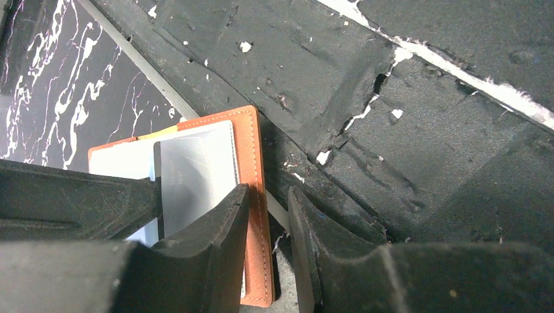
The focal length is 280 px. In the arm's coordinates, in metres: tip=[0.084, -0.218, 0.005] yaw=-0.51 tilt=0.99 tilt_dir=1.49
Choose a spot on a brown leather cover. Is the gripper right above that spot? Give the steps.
Brown leather cover: at (243, 115)
Where the gripper would land: (267, 192)
Gap right in the picture ≈ -0.011 m
Gap up in the picture ≈ 0.041 m
Picture right, in the arm's axes = (cos(yaw), sin(yaw)) = (cos(-0.51), sin(-0.51)) = (0.873, -0.488)
Picture up, in the arm's axes = (-sin(yaw), cos(yaw)) = (0.488, 0.873)
Move = gap right × picture right + gap up × picture up = -0.011 × (0.873, -0.488) + 0.041 × (0.488, 0.873) = (0.010, 0.041) m
Target = tip + move = (0.084, -0.218) + (0.010, 0.041) = (0.094, -0.177) m
Length of the move = √(0.010² + 0.041²) = 0.042 m
Lined up (within 0.02 m)? 0.042 ≥ 0.02, so no
